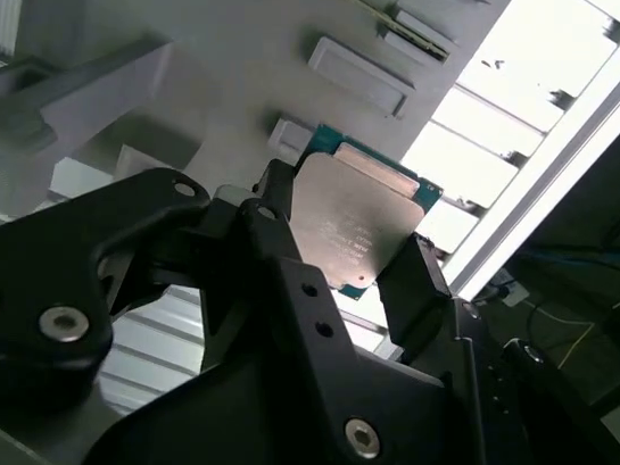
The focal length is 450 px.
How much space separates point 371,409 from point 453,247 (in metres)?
0.255

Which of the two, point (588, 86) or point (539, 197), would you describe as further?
point (539, 197)

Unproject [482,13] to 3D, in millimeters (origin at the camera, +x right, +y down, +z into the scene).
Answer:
(86, -109, 223)

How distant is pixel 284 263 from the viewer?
0.089 m

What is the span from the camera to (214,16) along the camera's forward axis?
23.2 centimetres

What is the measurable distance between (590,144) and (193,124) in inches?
9.18

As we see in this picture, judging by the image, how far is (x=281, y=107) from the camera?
254 mm

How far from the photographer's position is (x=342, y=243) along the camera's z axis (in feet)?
0.487

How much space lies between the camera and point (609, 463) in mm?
83

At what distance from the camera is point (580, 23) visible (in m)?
0.231

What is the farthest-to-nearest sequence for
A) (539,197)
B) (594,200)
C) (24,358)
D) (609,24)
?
1. (594,200)
2. (539,197)
3. (609,24)
4. (24,358)

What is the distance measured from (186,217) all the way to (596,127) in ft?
0.840

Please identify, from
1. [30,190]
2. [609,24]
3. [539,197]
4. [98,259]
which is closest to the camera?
[98,259]

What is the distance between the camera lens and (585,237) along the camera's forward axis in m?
1.194

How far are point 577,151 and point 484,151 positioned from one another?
0.055 meters

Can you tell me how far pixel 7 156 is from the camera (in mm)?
126

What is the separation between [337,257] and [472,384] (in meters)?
0.073

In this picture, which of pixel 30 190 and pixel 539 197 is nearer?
pixel 30 190

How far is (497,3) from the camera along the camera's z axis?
0.220 metres

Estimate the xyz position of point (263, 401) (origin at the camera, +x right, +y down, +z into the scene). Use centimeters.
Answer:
(-0.7, 2.6, 6.9)

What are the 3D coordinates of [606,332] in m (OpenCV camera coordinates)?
(0.891, 0.301, 1.321)

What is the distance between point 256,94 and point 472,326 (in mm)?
186
